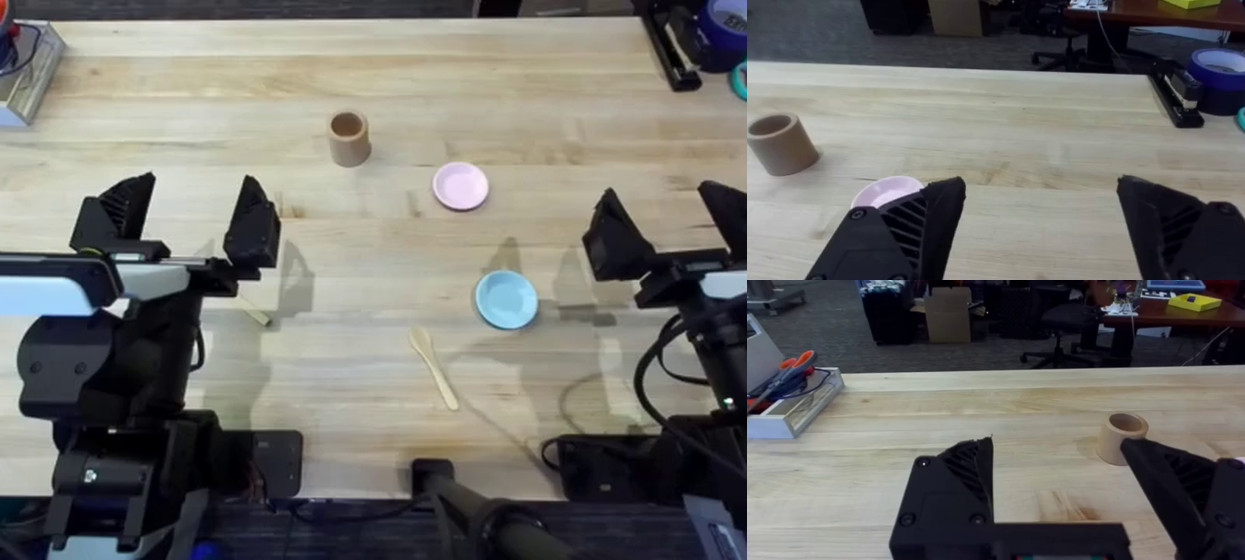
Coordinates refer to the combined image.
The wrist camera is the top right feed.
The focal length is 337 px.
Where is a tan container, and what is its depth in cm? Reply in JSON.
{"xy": [780, 144], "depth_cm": 39.6}
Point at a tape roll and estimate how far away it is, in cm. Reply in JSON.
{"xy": [1224, 68], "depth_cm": 53.5}
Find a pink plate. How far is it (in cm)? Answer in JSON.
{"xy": [883, 193], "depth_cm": 39.0}
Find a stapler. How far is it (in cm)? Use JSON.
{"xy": [1178, 91], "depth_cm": 51.2}
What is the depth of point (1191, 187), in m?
0.406
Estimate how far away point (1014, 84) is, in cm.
60.4
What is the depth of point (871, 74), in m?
0.634
